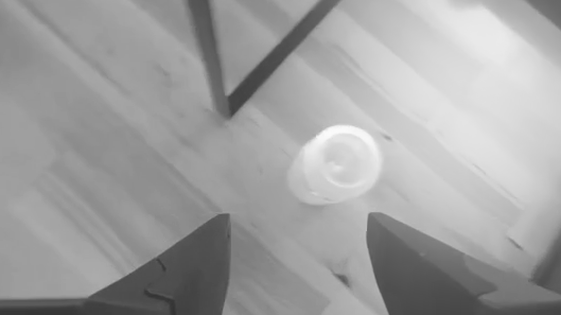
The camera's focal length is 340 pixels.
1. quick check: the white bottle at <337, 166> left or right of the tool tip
Right.
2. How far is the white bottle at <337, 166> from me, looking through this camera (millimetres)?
145 mm.
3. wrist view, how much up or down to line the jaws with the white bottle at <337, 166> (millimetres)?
Up: 5 mm.
